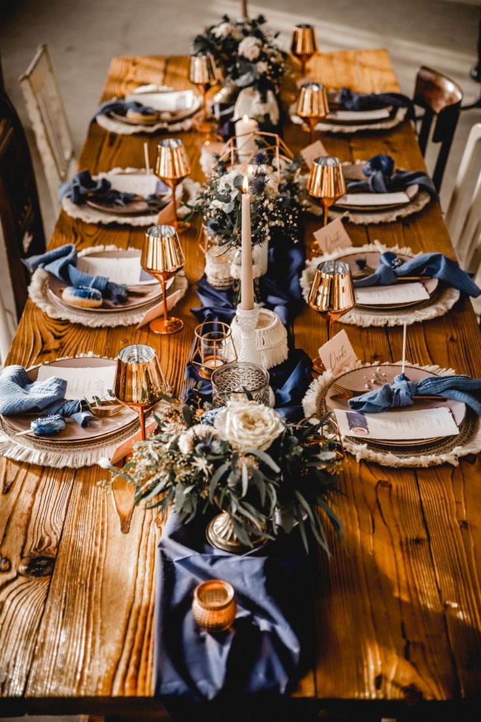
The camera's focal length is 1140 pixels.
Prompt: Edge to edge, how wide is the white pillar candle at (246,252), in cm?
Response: 1.9 cm

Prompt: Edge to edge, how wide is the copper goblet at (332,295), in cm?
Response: 9.0 cm

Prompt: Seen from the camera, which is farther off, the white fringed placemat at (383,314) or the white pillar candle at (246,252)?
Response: the white fringed placemat

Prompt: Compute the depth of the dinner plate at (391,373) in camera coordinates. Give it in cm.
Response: 233.1 cm

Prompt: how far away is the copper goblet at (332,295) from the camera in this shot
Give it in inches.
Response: 89.4 in

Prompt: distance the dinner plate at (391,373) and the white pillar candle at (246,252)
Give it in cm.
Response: 43.5 cm

